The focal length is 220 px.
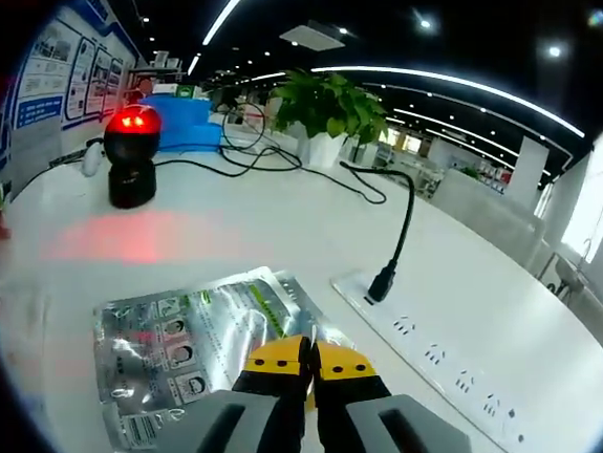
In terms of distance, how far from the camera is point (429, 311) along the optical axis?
19.8 centimetres

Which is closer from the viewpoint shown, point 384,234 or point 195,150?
point 384,234

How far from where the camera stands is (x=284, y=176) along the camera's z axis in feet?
1.656

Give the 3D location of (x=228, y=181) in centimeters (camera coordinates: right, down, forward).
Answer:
(-13.8, -8.4, 39.7)

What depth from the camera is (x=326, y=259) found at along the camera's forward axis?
0.813ft

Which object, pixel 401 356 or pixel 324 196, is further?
pixel 324 196

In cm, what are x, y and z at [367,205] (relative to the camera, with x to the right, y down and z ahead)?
(14.2, -4.7, 46.4)

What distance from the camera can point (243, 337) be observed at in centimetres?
13.7

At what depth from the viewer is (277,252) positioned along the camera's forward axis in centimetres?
24.0

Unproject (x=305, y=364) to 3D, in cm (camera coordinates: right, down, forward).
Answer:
(0.1, 6.0, 8.4)

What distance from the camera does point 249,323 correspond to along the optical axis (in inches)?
5.85

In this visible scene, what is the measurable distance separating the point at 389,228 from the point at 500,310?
0.807 ft

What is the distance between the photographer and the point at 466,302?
221 mm

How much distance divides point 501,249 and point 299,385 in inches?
30.22

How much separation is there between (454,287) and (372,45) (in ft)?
14.071

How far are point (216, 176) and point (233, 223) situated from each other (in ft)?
0.608

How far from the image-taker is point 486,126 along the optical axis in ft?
11.043

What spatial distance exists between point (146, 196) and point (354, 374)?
31.8cm

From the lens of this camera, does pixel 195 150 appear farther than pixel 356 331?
Yes

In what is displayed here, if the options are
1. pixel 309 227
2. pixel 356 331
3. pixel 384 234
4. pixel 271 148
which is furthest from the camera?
pixel 271 148

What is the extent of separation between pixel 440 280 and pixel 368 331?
0.547ft

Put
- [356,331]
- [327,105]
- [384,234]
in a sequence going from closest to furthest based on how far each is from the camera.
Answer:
[356,331] → [384,234] → [327,105]

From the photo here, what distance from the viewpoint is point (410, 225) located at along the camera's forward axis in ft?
1.363
